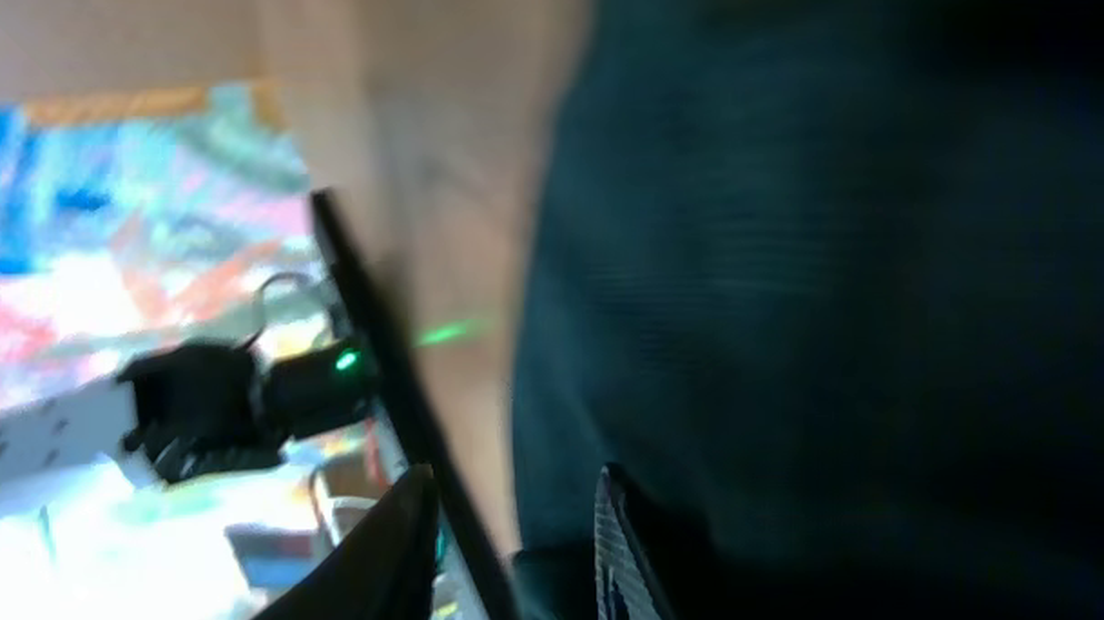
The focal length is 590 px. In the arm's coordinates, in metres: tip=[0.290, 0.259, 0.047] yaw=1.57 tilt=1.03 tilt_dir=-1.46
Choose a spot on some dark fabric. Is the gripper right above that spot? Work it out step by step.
Dark fabric: pixel (811, 330)
Spot straight below the gripper: (773, 385)
Gap right in the picture ≈ 0.011 m
Gap up in the picture ≈ 0.025 m
Picture right, in the arm's axes = (cos(yaw), sin(yaw)) = (cos(1.57), sin(1.57)) = (0.001, 1.000)
Picture up, in the arm's axes = (-sin(yaw), cos(yaw)) = (-1.000, 0.001)
Move = gap right × picture right + gap up × picture up = 0.011 × (0.001, 1.000) + 0.025 × (-1.000, 0.001) = (-0.025, 0.011) m
Target = tip + move = (0.290, 0.259) + (-0.025, 0.011) = (0.265, 0.270) m
Distance to move = √((-0.025)² + 0.011²) = 0.027 m
Lined up (within 0.02 m)? 0.027 ≥ 0.02, so no
